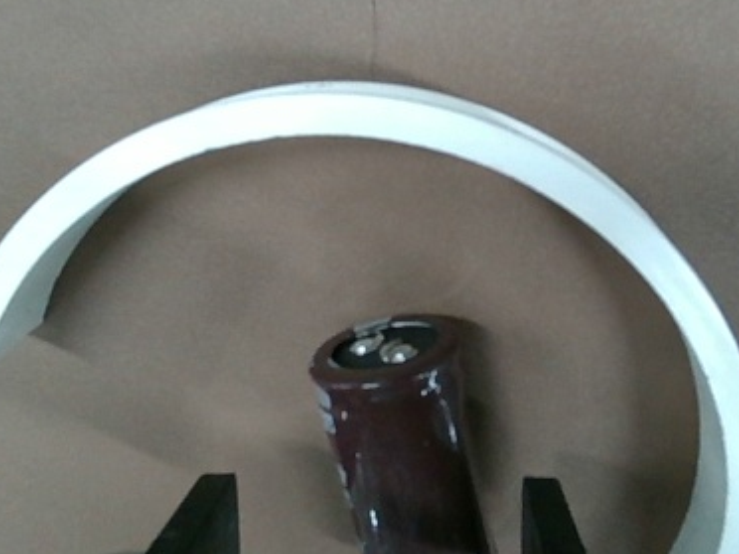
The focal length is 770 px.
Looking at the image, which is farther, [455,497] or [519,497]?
[519,497]

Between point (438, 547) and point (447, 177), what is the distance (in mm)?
72

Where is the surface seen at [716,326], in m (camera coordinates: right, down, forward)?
(0.060, 0.009, 0.130)

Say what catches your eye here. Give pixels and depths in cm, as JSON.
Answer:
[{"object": "dark brown electrolytic capacitor", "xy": [410, 481], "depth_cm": 14.6}]

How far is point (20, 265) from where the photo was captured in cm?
14.7

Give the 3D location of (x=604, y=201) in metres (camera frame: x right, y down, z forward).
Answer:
(0.039, -0.013, 0.126)

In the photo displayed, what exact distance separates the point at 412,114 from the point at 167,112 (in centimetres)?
5.6

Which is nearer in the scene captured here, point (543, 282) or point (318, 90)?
point (318, 90)

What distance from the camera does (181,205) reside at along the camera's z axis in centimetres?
16.3

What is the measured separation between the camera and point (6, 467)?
0.193 metres

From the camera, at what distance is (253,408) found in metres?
0.177

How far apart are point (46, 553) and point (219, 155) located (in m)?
0.115

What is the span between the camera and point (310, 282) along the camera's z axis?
16.5cm

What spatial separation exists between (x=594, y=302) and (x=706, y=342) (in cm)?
2.9

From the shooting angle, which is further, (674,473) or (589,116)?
(674,473)

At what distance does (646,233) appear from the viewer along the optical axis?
12.6 centimetres

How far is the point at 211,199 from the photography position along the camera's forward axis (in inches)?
6.36

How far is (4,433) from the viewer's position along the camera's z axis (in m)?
0.190
